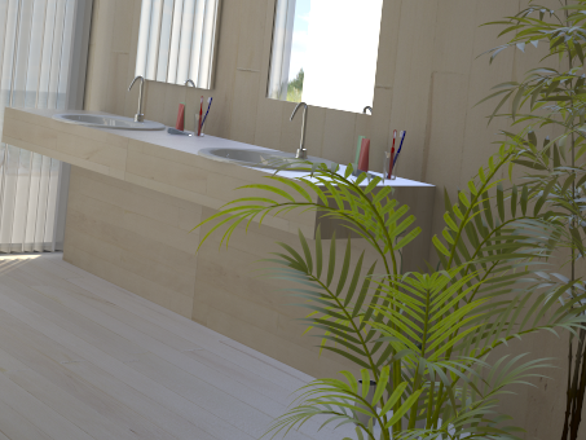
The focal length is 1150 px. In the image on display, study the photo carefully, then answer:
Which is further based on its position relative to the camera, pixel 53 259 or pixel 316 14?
pixel 53 259

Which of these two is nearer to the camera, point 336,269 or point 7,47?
point 336,269

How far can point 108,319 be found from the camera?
15.9 feet

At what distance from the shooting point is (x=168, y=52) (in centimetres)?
531

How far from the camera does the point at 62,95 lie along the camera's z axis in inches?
229

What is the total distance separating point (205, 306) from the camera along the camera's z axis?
4911 millimetres

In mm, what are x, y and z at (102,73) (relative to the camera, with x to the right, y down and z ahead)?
(-984, -754, 5847)

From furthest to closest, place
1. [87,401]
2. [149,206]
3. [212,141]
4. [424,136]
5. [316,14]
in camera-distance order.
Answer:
[149,206], [212,141], [316,14], [424,136], [87,401]

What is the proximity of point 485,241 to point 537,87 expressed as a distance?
37cm

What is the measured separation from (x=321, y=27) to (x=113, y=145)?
3.27ft

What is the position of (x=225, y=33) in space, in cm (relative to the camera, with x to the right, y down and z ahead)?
(-30, -82, 499)

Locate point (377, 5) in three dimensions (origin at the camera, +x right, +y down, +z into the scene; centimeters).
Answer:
(32, -80, 425)

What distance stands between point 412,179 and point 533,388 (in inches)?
32.8

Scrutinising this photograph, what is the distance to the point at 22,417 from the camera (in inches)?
141

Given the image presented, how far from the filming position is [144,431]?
11.8 ft

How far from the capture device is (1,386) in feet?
12.6

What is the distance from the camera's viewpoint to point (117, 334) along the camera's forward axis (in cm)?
464

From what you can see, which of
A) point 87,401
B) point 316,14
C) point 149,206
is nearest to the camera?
point 87,401

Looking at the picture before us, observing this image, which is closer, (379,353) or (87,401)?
(87,401)

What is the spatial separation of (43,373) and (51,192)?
2024 millimetres

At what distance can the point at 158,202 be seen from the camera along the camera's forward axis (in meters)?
5.19

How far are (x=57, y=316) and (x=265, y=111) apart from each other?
121 cm

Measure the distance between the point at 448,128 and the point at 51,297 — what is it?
6.80ft
